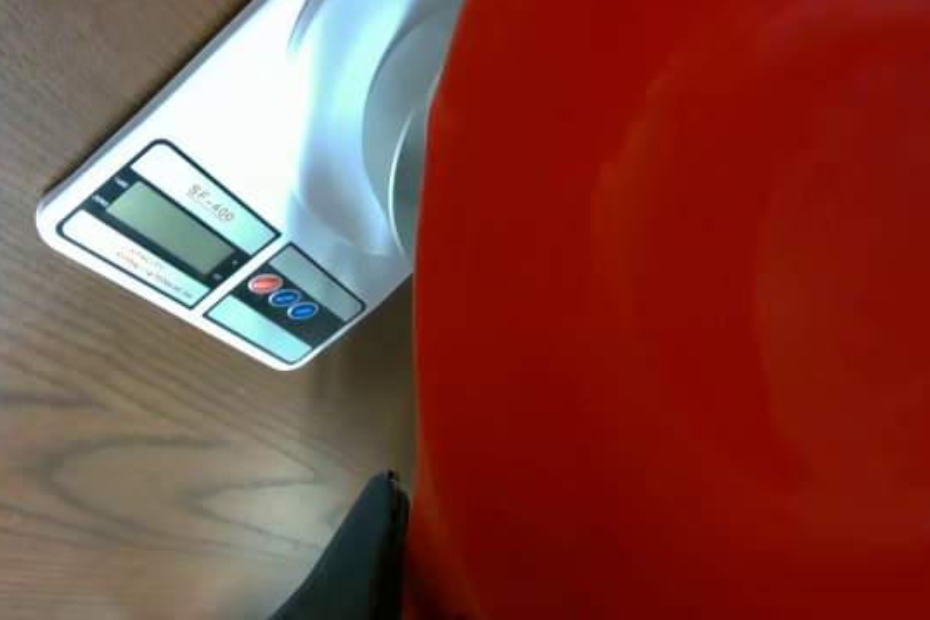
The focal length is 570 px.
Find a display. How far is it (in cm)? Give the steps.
Pixel: (141, 206)
Edge pixels: (122, 196), (222, 260)
Size in pixels = √((222 − 122)² + (260 − 196)²) = 119 px
Actual size ≈ 4.9 cm
Depth = focal length × actual size ÷ size in pixels = 570 × 4.9 ÷ 119 = 23.5 cm
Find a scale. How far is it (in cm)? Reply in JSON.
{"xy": [238, 210], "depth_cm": 23.5}
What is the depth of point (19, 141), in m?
0.197
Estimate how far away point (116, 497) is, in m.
0.324
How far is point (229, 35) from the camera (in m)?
0.196
